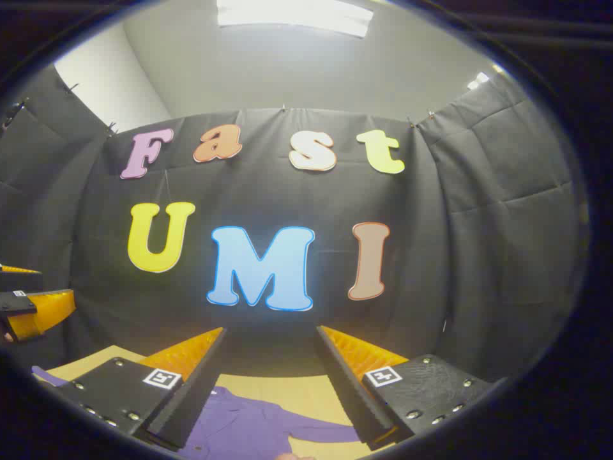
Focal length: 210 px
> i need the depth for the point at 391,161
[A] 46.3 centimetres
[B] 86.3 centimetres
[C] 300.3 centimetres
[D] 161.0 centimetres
[B] 86.3 centimetres
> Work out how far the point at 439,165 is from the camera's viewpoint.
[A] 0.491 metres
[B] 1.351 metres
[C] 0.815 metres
[C] 0.815 metres
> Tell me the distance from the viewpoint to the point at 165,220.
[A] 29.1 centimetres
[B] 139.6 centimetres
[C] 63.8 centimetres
[C] 63.8 centimetres
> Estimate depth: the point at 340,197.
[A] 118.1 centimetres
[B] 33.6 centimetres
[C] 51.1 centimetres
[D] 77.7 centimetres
[D] 77.7 centimetres
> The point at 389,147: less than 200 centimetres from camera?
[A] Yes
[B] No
[A] Yes
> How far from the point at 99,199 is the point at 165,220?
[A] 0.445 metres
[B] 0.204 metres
[A] 0.445 metres
